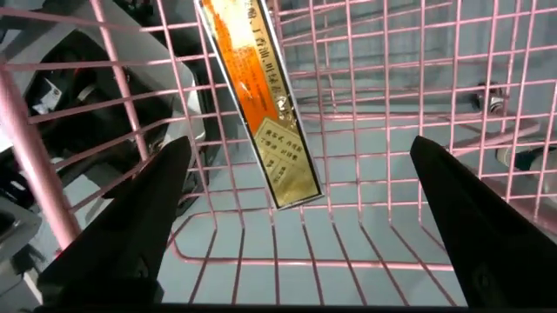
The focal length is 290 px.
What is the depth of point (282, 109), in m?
0.170
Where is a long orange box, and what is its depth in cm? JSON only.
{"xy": [260, 96], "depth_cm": 16.8}
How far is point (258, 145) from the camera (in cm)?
17.5
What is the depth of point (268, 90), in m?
0.167
